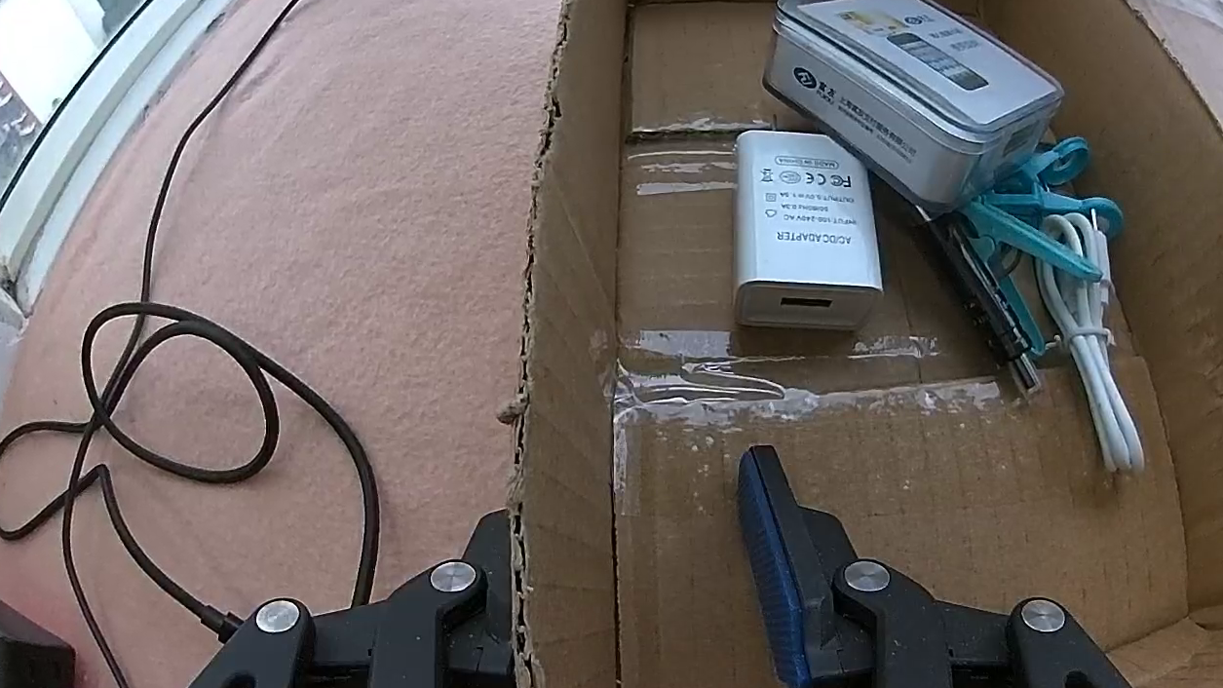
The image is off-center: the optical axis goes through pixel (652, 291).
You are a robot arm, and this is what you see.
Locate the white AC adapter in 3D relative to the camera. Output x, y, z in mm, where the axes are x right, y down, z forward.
(34, -16, 136)
